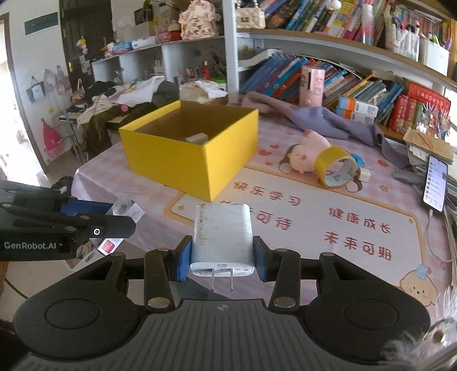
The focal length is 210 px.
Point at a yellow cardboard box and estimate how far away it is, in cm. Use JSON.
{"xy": [200, 168], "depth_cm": 35.8}
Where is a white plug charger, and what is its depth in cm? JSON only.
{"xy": [223, 234], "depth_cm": 13.1}
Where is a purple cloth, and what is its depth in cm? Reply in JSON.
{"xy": [328, 120], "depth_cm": 59.4}
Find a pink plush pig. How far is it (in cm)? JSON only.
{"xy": [310, 151], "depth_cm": 42.1}
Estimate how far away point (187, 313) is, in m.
0.05
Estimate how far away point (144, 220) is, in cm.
40.0
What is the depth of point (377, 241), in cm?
29.8
